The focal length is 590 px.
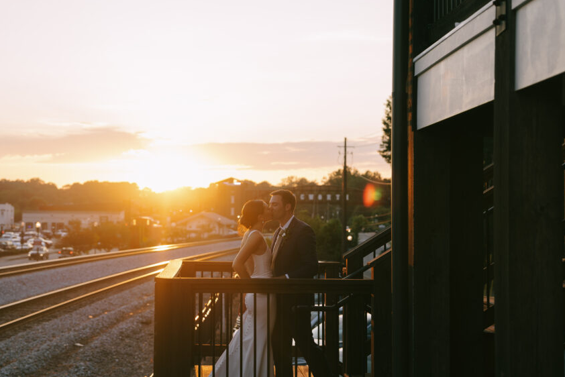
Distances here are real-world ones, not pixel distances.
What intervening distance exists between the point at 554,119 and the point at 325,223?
45.5 metres

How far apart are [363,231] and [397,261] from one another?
61.9 metres

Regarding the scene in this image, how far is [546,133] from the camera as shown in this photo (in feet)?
11.1

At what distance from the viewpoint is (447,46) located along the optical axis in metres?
4.57

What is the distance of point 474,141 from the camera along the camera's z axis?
5.23 metres

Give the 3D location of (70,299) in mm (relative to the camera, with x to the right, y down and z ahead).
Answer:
(-7987, 4191, 22176)

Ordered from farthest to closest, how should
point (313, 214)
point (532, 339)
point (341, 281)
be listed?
point (313, 214), point (341, 281), point (532, 339)

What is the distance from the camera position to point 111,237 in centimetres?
7257

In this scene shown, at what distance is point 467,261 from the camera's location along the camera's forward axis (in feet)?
16.6

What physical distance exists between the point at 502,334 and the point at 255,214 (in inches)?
100

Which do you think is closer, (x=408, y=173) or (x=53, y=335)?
(x=408, y=173)

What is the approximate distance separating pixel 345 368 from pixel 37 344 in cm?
1327

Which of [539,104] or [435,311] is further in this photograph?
[435,311]

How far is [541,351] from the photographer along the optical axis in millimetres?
3306

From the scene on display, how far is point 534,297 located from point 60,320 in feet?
59.6

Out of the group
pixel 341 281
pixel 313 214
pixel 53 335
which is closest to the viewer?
pixel 341 281

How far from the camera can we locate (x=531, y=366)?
330cm

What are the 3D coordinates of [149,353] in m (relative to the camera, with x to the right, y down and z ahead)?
(-3.80, 4.70, 16.76)

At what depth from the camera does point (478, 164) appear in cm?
522

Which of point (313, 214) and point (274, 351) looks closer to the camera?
point (274, 351)

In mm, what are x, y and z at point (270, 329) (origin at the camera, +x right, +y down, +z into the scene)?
(-104, 1246, 5207)

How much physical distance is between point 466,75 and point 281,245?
2.25m

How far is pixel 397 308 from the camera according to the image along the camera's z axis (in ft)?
16.0
